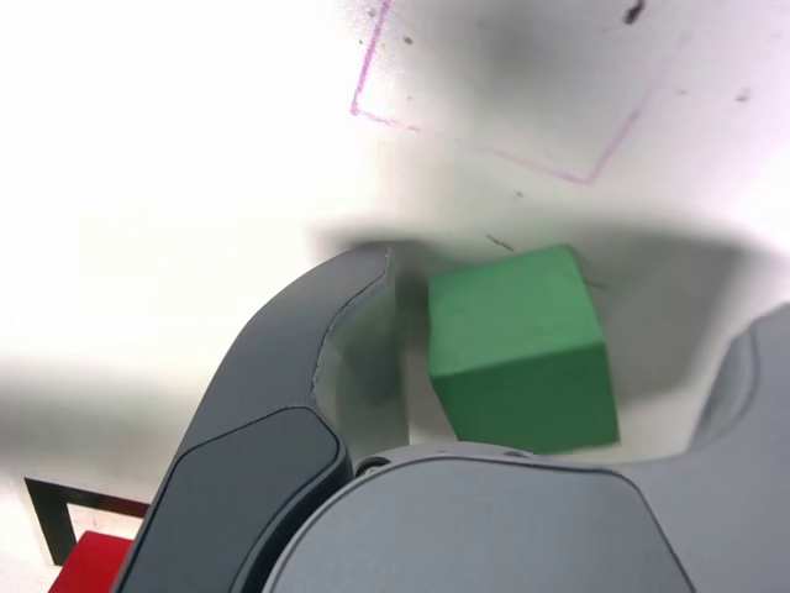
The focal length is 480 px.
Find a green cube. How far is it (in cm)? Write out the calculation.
Position in the image: (516, 351)
Endpoints: (429, 371), (604, 342)
Size in the image = √((604 − 429)² + (371 − 342)²) = 177 px
Actual size ≈ 3.8 cm
Distance from the camera = focal length × actual size ÷ size in the image = 480 × 3.8 ÷ 177 = 10.3 cm
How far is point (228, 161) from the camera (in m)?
0.127
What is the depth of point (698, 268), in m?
0.136
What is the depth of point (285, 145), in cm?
12.3
